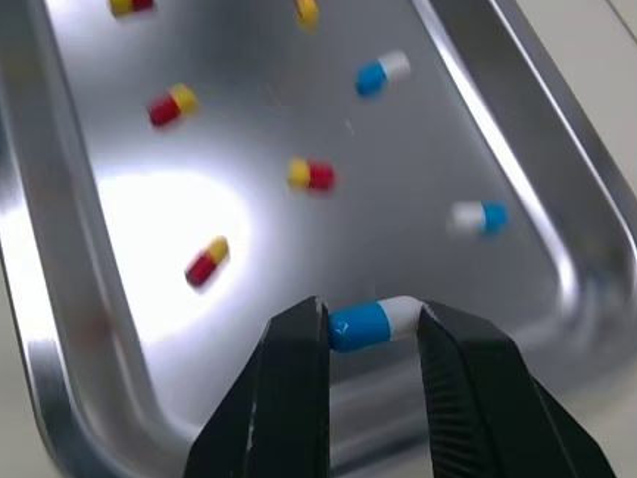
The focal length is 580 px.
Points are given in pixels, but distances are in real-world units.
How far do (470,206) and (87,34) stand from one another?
0.170 meters

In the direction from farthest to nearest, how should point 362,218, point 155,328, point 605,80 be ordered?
point 605,80
point 362,218
point 155,328

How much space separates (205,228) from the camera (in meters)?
0.210

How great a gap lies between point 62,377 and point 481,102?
0.198m

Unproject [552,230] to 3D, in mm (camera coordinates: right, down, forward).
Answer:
(94, -3, 230)

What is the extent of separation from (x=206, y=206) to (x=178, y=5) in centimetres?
9.9

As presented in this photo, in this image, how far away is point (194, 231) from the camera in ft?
0.686

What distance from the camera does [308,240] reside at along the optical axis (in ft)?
0.706

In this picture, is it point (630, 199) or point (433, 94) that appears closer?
point (630, 199)

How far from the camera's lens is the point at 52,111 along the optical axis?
8.56 inches

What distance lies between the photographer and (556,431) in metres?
0.064

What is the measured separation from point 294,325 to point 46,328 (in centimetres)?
10.8

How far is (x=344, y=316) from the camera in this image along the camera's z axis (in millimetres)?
98

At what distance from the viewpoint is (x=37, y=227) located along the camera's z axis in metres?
0.177

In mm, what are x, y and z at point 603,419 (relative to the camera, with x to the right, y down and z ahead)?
(104, 66, 203)

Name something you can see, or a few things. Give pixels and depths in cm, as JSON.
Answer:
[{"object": "blue-white capsule", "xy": [367, 322], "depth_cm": 9.7}]

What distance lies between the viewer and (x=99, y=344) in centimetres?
18.1
